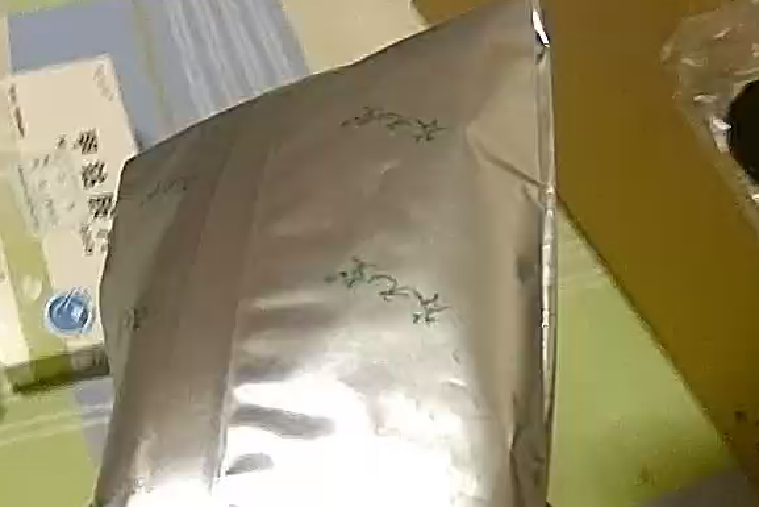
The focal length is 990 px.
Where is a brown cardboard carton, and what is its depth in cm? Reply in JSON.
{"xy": [647, 198], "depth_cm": 37.0}
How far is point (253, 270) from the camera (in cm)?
12.7
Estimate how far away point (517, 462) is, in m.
0.113
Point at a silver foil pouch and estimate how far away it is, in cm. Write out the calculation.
Location: (326, 281)
Opposite edges: (114, 370), (549, 381)
Size in pixels = √((549 − 114)² + (381 − 370)²) = 435 px
Physical size ≈ 5.5 cm
Depth = focal length × physical size / size in pixels = 990 × 5.5 / 435 = 12.5 cm
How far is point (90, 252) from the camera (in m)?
0.356
